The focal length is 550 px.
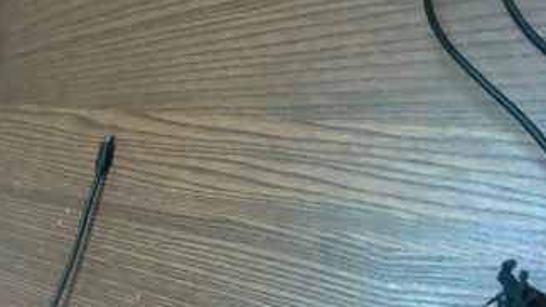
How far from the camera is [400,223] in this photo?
322mm

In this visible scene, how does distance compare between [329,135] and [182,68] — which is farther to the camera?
[182,68]

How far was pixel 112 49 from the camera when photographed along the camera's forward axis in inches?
17.80

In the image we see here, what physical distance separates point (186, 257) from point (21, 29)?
11.87 inches

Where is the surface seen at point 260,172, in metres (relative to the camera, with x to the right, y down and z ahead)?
(-0.009, 0.012, 0.366)

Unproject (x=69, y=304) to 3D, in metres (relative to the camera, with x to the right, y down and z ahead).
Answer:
(-0.151, 0.112, 0.405)

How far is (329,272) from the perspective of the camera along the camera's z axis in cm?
33.2

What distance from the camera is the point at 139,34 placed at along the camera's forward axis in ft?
1.45

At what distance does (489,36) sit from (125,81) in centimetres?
27.1

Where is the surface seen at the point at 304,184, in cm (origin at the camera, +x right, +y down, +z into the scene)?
(1.9, 1.9, 35.2)

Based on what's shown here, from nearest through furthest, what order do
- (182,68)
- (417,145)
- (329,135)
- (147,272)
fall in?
(417,145)
(329,135)
(147,272)
(182,68)

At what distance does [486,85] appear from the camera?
0.990 feet

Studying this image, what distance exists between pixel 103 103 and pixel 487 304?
0.31m

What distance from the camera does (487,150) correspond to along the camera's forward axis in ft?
1.02

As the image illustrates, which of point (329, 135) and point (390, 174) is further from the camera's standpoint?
point (329, 135)

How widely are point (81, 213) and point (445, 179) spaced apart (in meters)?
0.27

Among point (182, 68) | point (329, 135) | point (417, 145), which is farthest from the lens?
point (182, 68)

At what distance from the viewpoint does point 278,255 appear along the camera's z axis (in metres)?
0.35

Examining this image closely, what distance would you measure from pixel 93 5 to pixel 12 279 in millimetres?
243

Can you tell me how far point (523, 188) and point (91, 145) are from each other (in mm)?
310

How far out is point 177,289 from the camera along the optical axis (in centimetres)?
37.0

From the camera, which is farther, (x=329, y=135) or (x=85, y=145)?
(x=85, y=145)

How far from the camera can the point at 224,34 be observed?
406 millimetres
